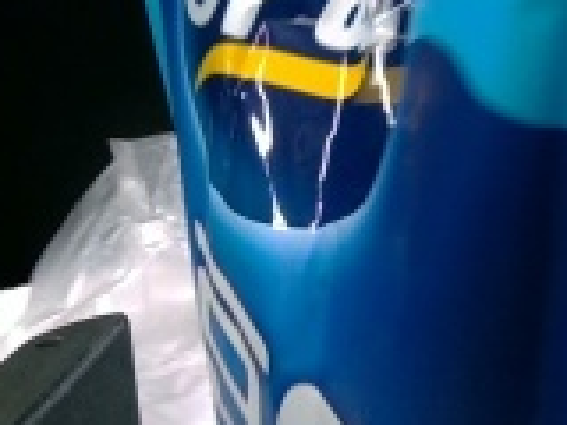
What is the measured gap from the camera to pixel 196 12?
0.321ft

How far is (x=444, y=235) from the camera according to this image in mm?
63

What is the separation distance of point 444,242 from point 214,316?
0.054 metres

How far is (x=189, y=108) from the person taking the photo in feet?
0.345

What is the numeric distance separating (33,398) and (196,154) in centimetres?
4.0

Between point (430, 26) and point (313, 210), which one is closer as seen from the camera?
point (430, 26)

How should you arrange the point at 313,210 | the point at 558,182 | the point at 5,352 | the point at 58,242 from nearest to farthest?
the point at 558,182 < the point at 313,210 < the point at 58,242 < the point at 5,352

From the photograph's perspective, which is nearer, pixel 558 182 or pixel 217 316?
pixel 558 182

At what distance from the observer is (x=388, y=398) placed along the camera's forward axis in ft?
0.275

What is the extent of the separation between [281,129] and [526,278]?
0.104 feet

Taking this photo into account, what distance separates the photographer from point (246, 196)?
9.1 centimetres

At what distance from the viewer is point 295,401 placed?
10.0 cm

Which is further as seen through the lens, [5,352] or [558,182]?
[5,352]

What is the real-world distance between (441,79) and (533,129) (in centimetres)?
1.1

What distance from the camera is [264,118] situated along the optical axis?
3.39 inches

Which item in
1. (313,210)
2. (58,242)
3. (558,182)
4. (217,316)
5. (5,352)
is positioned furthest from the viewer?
(5,352)

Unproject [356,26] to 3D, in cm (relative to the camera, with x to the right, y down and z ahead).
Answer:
(0.7, -1.7, 7.4)

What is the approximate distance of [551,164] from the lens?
0.058m

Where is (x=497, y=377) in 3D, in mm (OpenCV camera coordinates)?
(19, 15, 67)

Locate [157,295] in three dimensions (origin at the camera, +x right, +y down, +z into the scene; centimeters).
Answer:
(-3.9, 2.7, 24.9)

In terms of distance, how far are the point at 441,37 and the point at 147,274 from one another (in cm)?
19.9

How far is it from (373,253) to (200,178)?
0.037m

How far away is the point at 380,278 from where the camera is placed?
7.9cm
